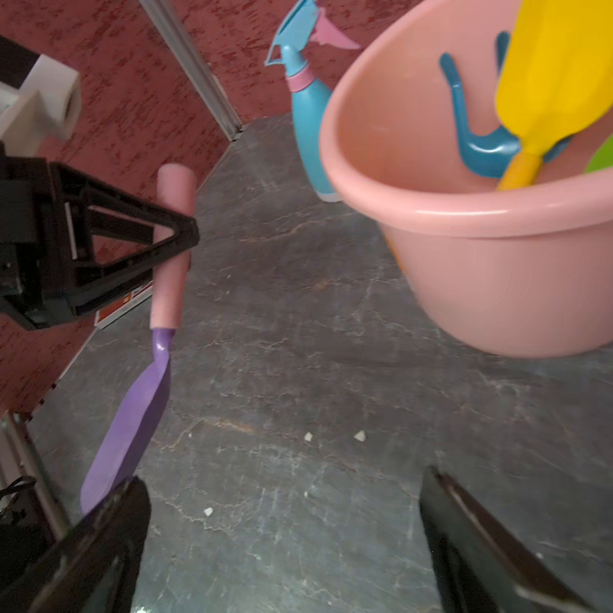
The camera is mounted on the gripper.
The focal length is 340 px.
In this image, the pink bucket at (540, 269) sits on the gripper's right.
To line the gripper up with the blue spray bottle at (305, 26), it should move 22 mm to the right and 164 mm up.
Relative to the end effector, the purple blade at (145, 401) falls on the left.
From where the picture was taken, the pink bucket at (540, 269) is about 158 mm away.
In the tool frame, the up-or-down offset from the tool line to the pink bucket at (540, 269) is 29 mm up.
